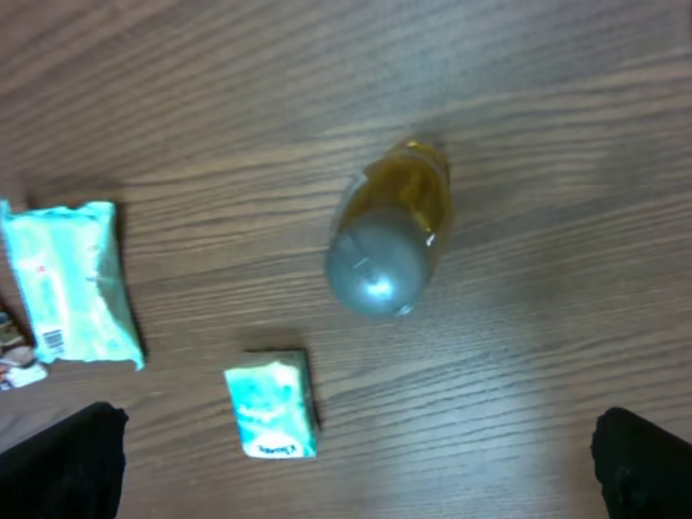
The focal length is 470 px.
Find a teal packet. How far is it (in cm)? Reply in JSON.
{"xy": [62, 247], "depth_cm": 30.6}
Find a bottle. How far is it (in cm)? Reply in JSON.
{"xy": [396, 216], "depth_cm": 14.3}
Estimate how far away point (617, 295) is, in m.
0.293
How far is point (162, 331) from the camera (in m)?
0.347
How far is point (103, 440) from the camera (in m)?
0.087
